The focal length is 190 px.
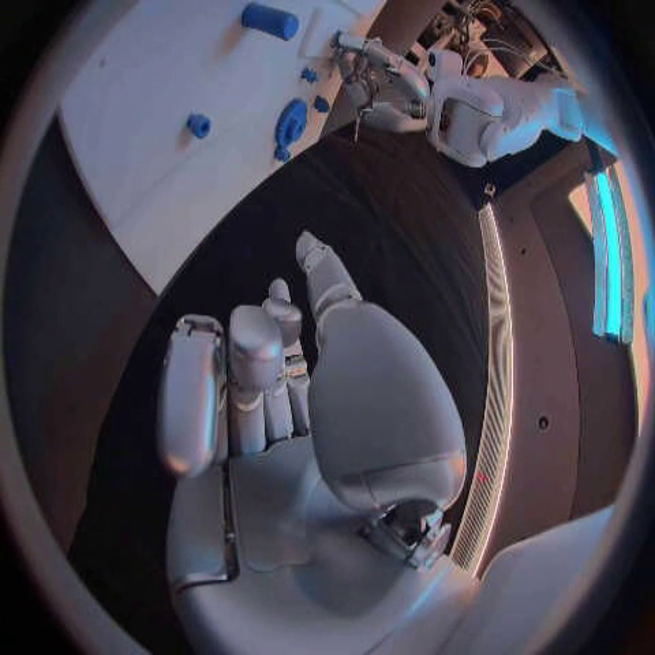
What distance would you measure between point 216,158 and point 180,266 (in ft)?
0.37

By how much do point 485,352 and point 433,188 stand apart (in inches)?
46.08

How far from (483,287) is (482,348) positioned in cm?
56.1

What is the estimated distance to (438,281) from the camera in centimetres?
93.7

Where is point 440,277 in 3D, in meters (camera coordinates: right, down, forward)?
(0.703, -0.236, 0.952)

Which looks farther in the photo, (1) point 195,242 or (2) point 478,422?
(2) point 478,422

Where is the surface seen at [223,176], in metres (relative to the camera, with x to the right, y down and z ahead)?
(-0.113, -0.136, 0.161)

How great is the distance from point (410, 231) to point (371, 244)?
347mm

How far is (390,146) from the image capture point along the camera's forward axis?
3.751ft

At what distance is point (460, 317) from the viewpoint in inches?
38.11

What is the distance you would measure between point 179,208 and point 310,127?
0.27 m

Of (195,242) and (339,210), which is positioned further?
(339,210)

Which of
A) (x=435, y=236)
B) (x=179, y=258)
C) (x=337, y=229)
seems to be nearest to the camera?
(x=179, y=258)

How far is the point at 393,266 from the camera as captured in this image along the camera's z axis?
2.634 feet

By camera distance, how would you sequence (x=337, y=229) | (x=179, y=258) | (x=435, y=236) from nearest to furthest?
(x=179, y=258) < (x=337, y=229) < (x=435, y=236)

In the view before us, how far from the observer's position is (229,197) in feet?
0.66

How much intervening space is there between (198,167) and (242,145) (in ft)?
0.21

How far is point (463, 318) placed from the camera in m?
0.98

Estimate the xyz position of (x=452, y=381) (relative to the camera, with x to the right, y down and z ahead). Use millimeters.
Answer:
(696, 237, 823)

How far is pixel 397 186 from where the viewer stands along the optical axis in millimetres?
998

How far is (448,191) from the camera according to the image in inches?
56.11

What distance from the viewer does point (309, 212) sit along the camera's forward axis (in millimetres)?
669
